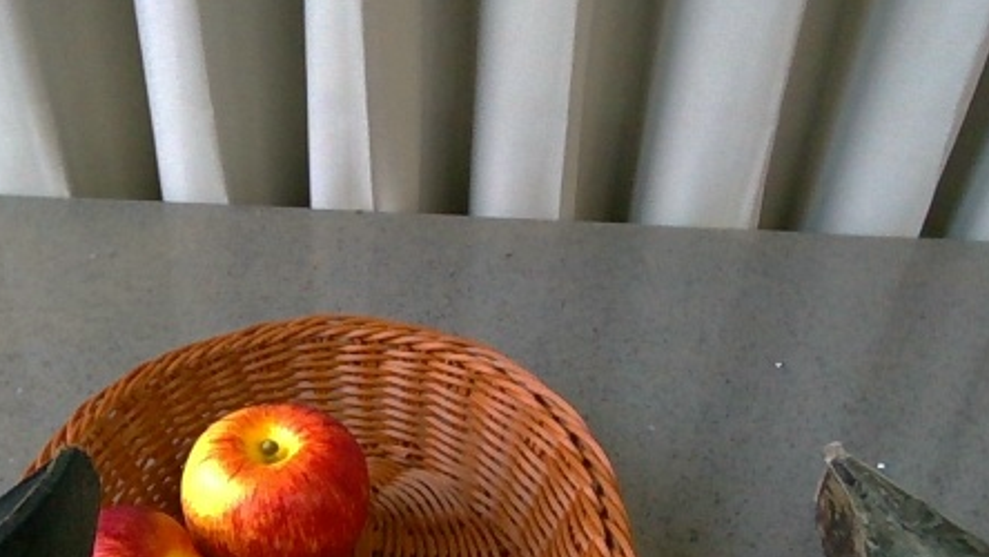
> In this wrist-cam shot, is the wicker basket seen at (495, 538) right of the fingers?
Yes
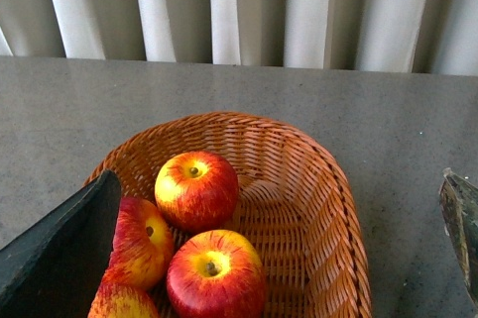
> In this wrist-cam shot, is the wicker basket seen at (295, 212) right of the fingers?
Yes
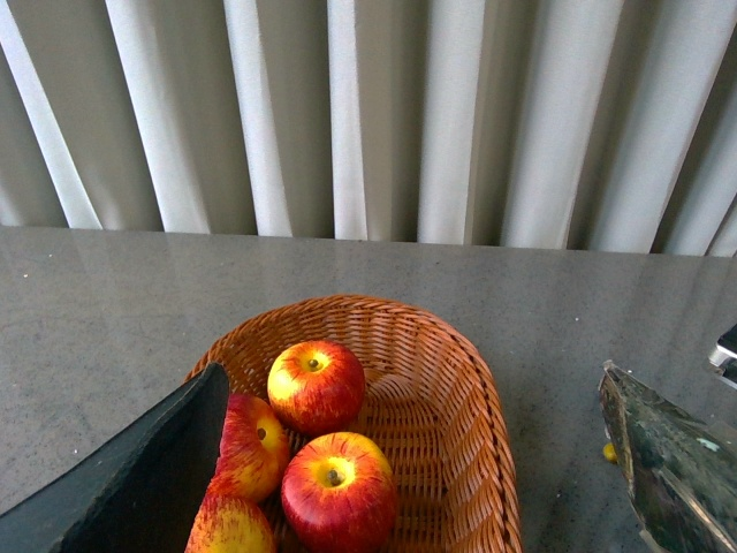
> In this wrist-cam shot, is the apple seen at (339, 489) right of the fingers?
No
